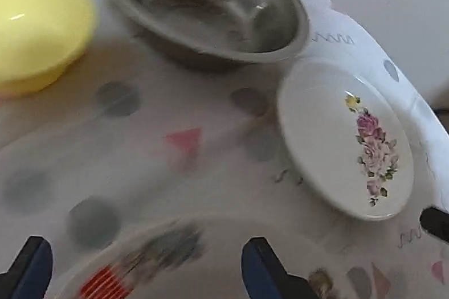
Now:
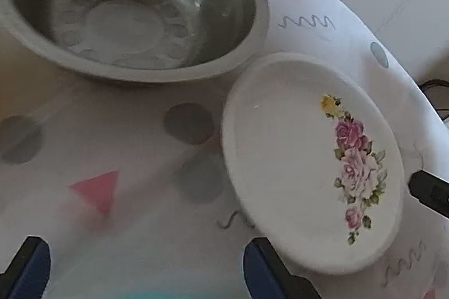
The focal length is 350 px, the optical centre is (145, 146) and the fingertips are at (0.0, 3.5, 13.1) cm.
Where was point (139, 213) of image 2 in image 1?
[214, 164]
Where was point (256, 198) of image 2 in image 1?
[304, 158]
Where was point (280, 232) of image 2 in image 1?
[322, 184]
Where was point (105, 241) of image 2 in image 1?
[188, 181]
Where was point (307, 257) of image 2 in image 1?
[342, 205]
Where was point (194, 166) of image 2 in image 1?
[254, 134]
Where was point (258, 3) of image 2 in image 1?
[300, 18]
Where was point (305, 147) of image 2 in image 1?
[335, 130]
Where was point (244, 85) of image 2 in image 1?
[290, 77]
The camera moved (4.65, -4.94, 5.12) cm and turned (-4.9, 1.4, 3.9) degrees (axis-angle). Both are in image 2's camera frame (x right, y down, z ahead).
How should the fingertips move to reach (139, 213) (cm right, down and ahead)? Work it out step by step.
Match in image 1: (214, 164)
Lens distortion: small
Without the rotation = (214, 164) rotated by (4.9, -1.4, -3.9) degrees = (205, 130)
Parallax in y = 130 - 213 = -83 px
Pixels from centre = 130 - 146 = -16 px
Depth = (focal length * move down - pixels from centre * move ahead) / parallax = (350 * (-4.94) - (-16) * 5.12) / (-83) = (-1729 - (-81.92)) / (-83) = -1647.08 / (-83) = 19.8 cm
Right of the camera = (x - centre x) * depth / focal length = (139 - 145) * 19.8 / 350 = -0.3 cm
Down from the camera = (y - centre y) * depth / focal length = (213 - 146) * 19.8 / 350 = 3.8 cm
Offset = (right, down, depth) - fingertips = (-0.3, 3.8, 19.8) - (0.0, 3.5, 13.1) = (-0.3, 0.3, 6.7) cm
If I closed now, would that point be between the fingertips? no
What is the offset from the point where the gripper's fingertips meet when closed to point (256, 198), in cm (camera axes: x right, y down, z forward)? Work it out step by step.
Match in image 1: (304, 158)
Lens distortion: large, but it has little effect on this depth
Without the rotation = (304, 158) rotated by (4.9, -1.4, -3.9) degrees = (294, 118)
Parallax in y = 118 - 198 = -80 px
Pixels from centre = 118 - 146 = -28 px
Depth = (focal length * move down - pixels from centre * move ahead) / parallax = (350 * (-4.94) - (-28) * 5.12) / (-80) = (-1729 - (-143.36)) / (-80) = -1585.64 / (-80) = 19.8 cm
Right of the camera ≈ 6.6 cm
Down from the camera ≈ 3.1 cm
Offset = (right, down, depth) - fingertips = (6.6, 3.1, 19.8) - (0.0, 3.5, 13.1) = (6.6, -0.4, 6.7) cm
If I closed now, would that point be between the fingertips? no
